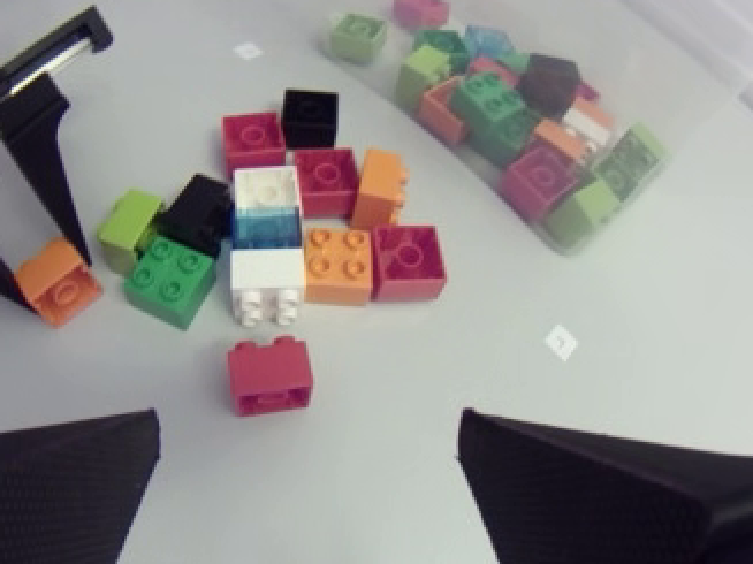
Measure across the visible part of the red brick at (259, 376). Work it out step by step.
Real span ≈ 3.2 cm
Edges: (229, 380), (312, 371)
Span in the image = √((312 - 229)² + (380 - 371)²) = 83 px
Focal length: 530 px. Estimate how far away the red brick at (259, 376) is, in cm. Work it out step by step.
Depth = focal length × real span / span in the image = 530 × 3.2 / 83 = 20.4 cm
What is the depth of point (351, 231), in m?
0.246
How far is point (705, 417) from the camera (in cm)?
23.4
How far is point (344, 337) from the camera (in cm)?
24.5
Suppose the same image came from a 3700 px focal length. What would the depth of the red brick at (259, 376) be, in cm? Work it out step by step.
Depth = focal length × real span / span in the image = 3700 × 3.2 / 83 = 142.7 cm
